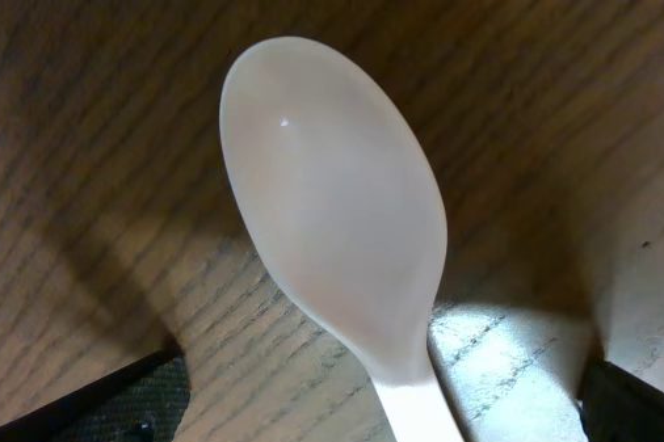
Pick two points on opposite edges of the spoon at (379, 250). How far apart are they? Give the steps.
Actual size ≈ 3.1 cm
Endpoints: (284, 290), (445, 224)
Apparent size = √((445 - 284)² + (290 - 224)²) = 174 px
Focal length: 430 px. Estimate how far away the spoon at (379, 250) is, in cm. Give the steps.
Distance = focal length × actual size / apparent size = 430 × 3.1 / 174 = 7.7 cm
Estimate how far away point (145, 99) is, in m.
0.071
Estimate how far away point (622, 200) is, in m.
0.077
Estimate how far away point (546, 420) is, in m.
0.099
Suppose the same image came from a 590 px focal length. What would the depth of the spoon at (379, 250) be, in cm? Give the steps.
Distance = focal length × actual size / apparent size = 590 × 3.1 / 174 = 10.5 cm
